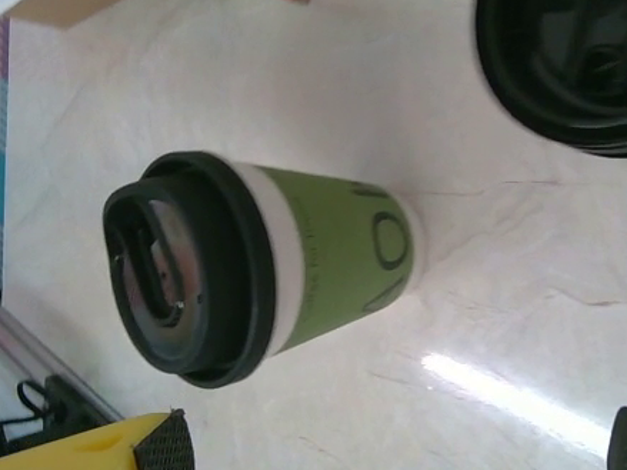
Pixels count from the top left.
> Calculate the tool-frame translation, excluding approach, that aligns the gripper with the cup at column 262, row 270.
left by 4.4 cm, then down by 2.2 cm
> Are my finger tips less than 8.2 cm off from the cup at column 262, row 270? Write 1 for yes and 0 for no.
0
